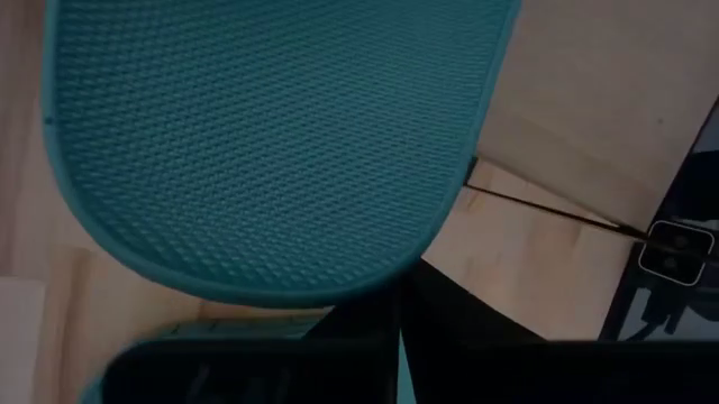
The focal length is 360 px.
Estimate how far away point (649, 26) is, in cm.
27.9
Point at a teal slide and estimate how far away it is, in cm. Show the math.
Pixel: (225, 279)
Edge pixels: (48, 153), (473, 153)
Size in the image = 473 − 48 = 425 px
Real size ≈ 9.9 cm
Distance from the camera = focal length × real size ÷ size in the image = 360 × 9.9 ÷ 425 = 8.4 cm
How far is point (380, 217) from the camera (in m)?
0.091
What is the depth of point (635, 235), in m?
0.311
